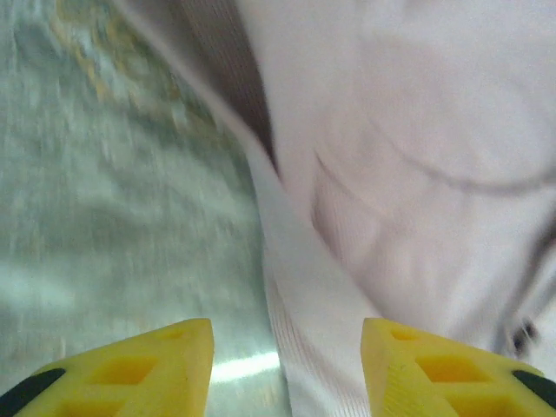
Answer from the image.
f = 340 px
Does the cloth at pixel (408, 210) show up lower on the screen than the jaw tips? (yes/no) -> no
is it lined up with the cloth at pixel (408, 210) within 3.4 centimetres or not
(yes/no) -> no
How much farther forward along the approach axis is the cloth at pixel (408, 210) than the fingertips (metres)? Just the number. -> 0.058
